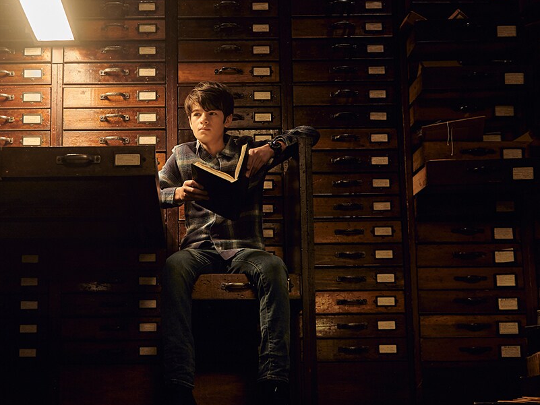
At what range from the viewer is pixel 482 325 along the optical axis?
379 centimetres

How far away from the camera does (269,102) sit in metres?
3.95

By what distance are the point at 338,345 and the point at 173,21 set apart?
1.88 metres

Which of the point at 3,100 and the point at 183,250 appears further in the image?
the point at 3,100

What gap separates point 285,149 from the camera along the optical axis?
3.00 meters

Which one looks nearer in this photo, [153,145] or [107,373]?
[153,145]

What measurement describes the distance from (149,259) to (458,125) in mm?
1636

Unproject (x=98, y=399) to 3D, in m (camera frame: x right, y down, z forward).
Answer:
(-0.81, 0.93, 3.54)

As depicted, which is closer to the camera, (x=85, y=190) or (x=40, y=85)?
(x=85, y=190)

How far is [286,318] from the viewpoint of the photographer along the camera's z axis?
272cm

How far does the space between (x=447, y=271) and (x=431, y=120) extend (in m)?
0.77

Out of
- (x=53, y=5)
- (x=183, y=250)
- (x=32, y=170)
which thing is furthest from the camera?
(x=53, y=5)

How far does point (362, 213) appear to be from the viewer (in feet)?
12.8

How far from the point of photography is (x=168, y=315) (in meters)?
2.69

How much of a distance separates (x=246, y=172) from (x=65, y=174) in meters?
0.68

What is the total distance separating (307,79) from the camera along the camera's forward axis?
3999 mm

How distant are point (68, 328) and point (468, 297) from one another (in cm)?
197

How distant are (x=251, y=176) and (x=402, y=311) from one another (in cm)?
136

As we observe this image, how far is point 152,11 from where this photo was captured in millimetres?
3981

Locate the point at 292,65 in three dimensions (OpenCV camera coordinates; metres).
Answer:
(0.12, -0.72, 4.01)

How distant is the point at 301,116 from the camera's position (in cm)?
396

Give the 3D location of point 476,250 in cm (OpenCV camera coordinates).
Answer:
(103, 24, 391)

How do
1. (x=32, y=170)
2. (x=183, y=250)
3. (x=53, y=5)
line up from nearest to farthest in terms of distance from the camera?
(x=32, y=170) → (x=183, y=250) → (x=53, y=5)
